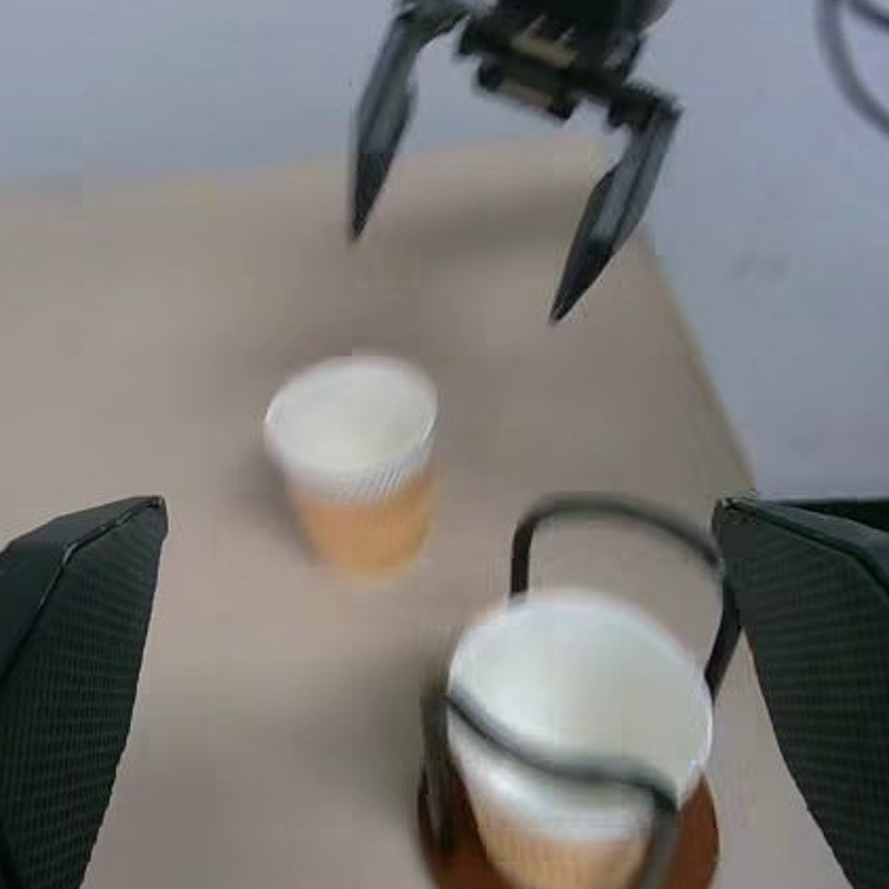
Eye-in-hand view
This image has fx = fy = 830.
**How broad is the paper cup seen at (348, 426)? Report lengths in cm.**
It's about 6.4 cm across.

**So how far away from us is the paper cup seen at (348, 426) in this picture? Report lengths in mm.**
Roughly 383 mm.

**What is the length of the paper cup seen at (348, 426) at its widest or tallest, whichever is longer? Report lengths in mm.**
Best guess, 99 mm.

